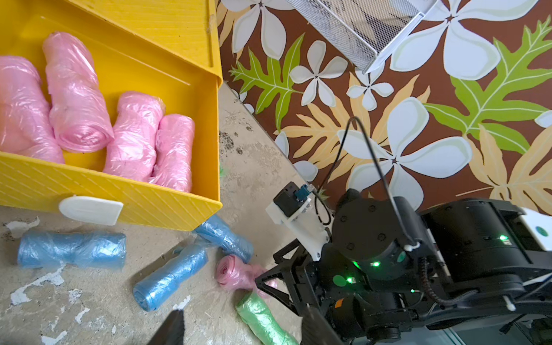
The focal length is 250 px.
At what distance from the camera does the point at (410, 249) appear? Approx. 21.8 centimetres
Depth reading at the point at (434, 185)? Approx. 62.7 centimetres
How much farther away does the point at (300, 319) sit than the point at (165, 177)? Approx. 23.8 centimetres
Which one's nearer, the point at (302, 310) or the point at (404, 284)? The point at (404, 284)
So how far away from us is the point at (459, 222) in this picture? Approx. 25.5 centimetres
Judging from the image, how far is the point at (410, 249) from the point at (165, 177)? Approx. 21.5 centimetres
distance the point at (434, 185) and the point at (404, 284) Approx. 44.3 centimetres
